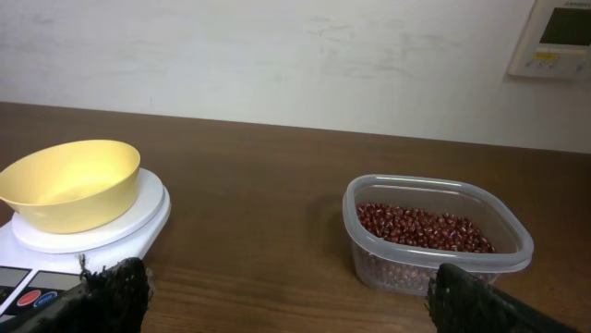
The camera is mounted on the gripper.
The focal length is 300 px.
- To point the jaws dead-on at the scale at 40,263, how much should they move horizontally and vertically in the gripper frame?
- It's 23.0 cm left and 12.0 cm down in the gripper's frame.
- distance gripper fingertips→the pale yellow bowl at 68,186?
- 34.5 cm from the fingertips.
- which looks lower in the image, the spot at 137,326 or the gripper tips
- In the image, the spot at 137,326 appears lower than the gripper tips.
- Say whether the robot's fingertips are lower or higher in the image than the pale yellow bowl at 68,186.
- The robot's fingertips are lower in the image.
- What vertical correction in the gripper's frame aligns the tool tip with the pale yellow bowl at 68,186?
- You'd move 8.7 cm down.
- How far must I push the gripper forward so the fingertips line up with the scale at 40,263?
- 13.4 cm or so.
